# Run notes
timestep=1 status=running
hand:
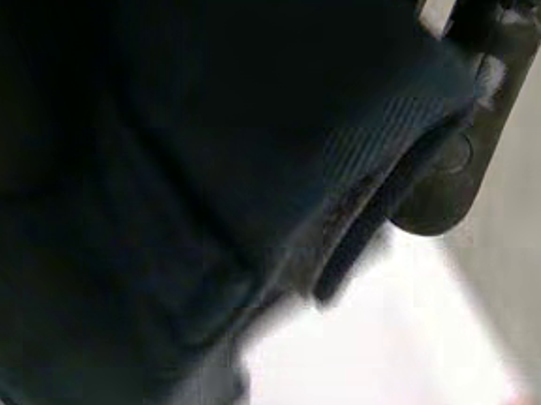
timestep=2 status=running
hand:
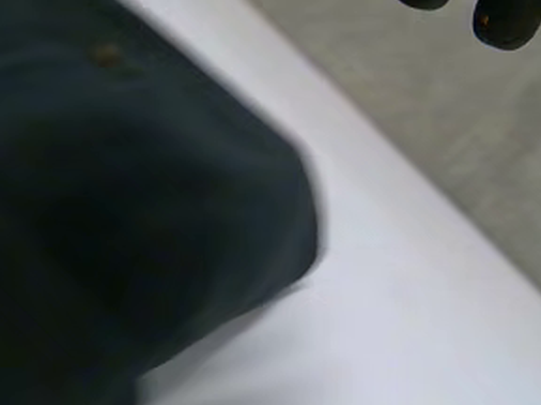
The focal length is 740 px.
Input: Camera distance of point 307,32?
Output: Roughly 779 millimeters.
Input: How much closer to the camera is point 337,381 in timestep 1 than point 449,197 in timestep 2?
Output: 371 millimeters.
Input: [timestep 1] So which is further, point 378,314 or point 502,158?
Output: Point 502,158.
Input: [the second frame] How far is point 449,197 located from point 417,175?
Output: Roughly 35 millimeters.
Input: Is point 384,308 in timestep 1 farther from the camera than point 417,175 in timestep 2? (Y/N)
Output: N.
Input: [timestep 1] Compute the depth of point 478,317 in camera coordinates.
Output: Roughly 598 millimeters.
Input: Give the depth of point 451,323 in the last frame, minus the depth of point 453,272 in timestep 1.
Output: -154 millimeters.
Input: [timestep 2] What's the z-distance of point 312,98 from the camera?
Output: Roughly 664 millimeters.
